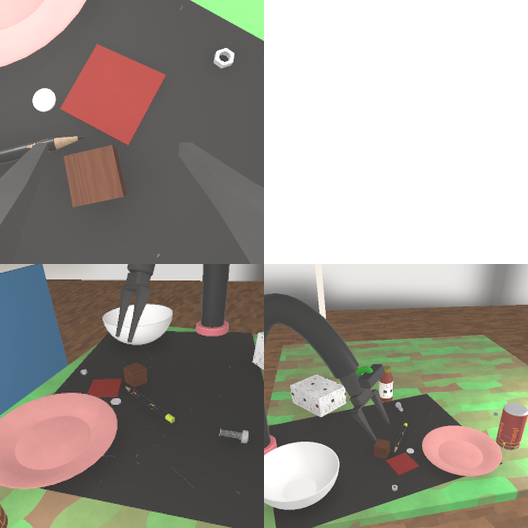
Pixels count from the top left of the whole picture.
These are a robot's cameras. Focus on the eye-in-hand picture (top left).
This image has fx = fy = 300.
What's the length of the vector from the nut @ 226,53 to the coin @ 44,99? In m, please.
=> I'd say 0.150 m.
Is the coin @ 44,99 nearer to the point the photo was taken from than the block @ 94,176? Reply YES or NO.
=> NO
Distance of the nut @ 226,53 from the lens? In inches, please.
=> Somewhere near 9.6 in.
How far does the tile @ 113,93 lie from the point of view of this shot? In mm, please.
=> 242 mm from the camera.
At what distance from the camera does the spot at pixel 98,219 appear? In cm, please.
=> The spot at pixel 98,219 sits about 23.1 cm away.
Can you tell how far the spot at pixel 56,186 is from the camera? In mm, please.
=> Its depth is about 236 mm.
